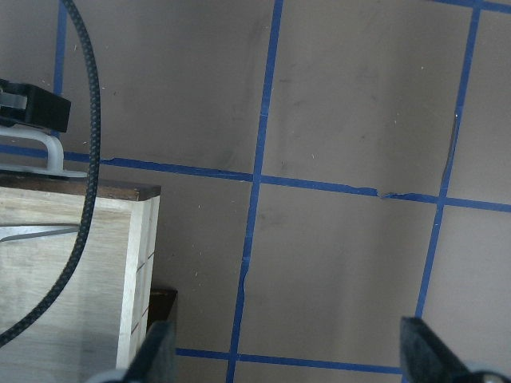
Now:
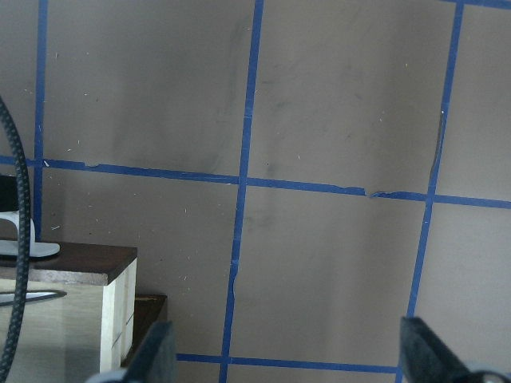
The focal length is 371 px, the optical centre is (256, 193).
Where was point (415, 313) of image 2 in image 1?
[422, 315]
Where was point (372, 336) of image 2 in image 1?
[380, 336]
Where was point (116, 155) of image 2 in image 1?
[132, 150]
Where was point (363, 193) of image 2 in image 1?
[376, 194]
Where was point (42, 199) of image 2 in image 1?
hidden
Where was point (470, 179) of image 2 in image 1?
[482, 182]
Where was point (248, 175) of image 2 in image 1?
[262, 173]
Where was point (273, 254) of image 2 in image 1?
[284, 253]
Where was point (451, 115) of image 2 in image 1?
[465, 119]
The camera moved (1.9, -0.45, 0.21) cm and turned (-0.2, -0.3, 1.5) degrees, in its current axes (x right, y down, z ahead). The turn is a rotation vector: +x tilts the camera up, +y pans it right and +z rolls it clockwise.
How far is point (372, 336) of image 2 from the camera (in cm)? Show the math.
Same point in image 1: (380, 336)
Lens distortion: small
Corrected for the turn = (380, 336) rotated by (0.2, 0.3, -1.5) degrees = (386, 331)
Disparity in x = 386 - 372 = 14 px
Pixels from centre = 386 - 256 = 130 px
Depth = (focal length * move right - pixels from centre * move ahead) / disparity = (371 * 1.9 - 130 * 0.21) / 14 = (704.9 - 27.3) / 14 = 677.6 / 14 = 48.4 cm
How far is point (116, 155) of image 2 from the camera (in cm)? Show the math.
Same point in image 1: (132, 150)
Lens distortion: small
Corrected for the turn = (132, 150) rotated by (0.2, 0.3, -1.5) degrees = (133, 152)
Disparity in x = 133 - 116 = 17 px
Pixels from centre = 133 - 256 = -123 px
Depth = (focal length * move right - pixels from centre * move ahead) / disparity = (371 * 1.9 - (-123) * 0.21) / 17 = (704.9 - (-25.83)) / 17 = 730.73 / 17 = 43.0 cm
